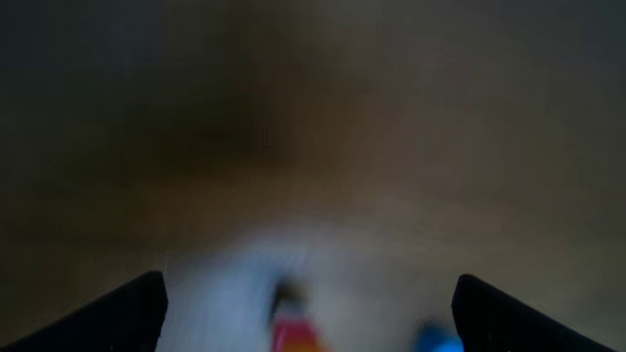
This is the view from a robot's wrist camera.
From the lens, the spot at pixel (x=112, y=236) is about 8.4 inches away.
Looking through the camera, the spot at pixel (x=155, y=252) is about 8.6 inches away.
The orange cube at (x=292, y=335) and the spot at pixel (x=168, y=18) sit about 9.0 inches from each other.
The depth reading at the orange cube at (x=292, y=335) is 7.5 inches.
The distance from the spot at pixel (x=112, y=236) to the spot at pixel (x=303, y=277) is 5.3 inches.
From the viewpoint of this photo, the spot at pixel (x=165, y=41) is 8.7 inches away.
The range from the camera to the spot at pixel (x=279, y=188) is 9.3 inches.
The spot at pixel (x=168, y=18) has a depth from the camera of 8.7 inches.
